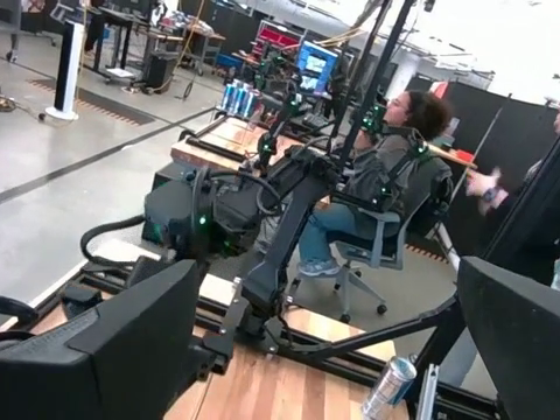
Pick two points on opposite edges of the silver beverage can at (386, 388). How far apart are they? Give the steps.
Actual size ~ 5.6 cm
Endpoints: (377, 382), (402, 398)
Size in the image = sqrt((402 - 377)**2 + (398 - 382)**2) = 30 px
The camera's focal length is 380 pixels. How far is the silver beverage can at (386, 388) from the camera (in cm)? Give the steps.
Distance = focal length * actual size / size in the image = 380 * 5.6 / 30 = 70.9 cm
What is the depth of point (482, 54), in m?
4.41
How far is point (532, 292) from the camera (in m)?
0.08
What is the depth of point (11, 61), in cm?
467.8
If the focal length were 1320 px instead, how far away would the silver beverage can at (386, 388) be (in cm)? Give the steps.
Distance = focal length * actual size / size in the image = 1320 * 5.6 / 30 = 246.4 cm
